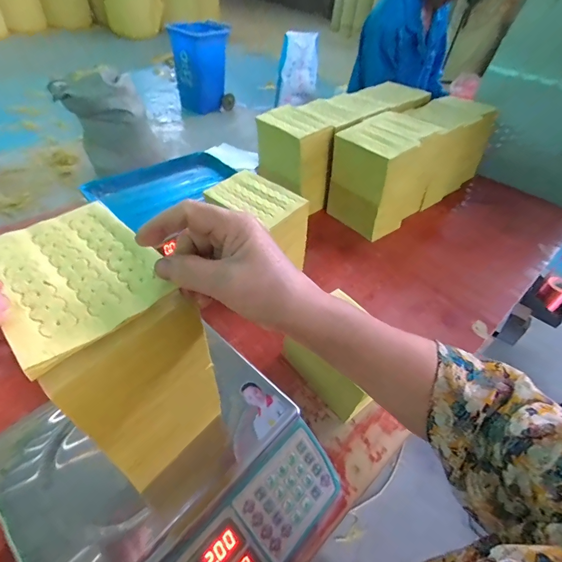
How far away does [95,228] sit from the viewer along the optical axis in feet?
1.033

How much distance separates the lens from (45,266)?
277mm

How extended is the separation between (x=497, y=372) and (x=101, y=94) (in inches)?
92.47

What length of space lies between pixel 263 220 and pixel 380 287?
0.967 feet

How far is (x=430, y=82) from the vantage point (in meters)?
1.437

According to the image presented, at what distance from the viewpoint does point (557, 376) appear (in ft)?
5.318

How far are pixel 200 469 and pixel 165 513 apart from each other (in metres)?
0.073

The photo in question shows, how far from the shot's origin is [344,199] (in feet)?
2.858

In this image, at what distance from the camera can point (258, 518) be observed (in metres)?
0.392

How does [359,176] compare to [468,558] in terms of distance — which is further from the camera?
[359,176]

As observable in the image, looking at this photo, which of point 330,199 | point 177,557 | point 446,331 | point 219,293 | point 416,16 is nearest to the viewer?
point 219,293

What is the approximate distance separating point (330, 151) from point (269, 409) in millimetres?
617

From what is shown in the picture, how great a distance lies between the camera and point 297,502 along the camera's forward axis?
1.363ft

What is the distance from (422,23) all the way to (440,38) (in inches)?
4.44

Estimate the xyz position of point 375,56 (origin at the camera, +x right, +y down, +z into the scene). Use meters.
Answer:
(0.349, -0.827, 1.287)

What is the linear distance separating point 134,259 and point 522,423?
1.097 ft

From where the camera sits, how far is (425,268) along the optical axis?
82.2cm

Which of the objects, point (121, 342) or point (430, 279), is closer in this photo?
point (121, 342)

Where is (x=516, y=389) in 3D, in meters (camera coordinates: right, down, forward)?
(0.205, 0.094, 0.303)

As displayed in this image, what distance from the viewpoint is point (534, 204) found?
1081 mm

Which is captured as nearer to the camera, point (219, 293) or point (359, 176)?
point (219, 293)

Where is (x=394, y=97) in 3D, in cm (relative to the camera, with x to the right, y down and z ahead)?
(35.7, -57.9, 110.4)

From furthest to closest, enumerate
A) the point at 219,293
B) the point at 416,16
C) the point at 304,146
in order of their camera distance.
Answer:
1. the point at 416,16
2. the point at 304,146
3. the point at 219,293
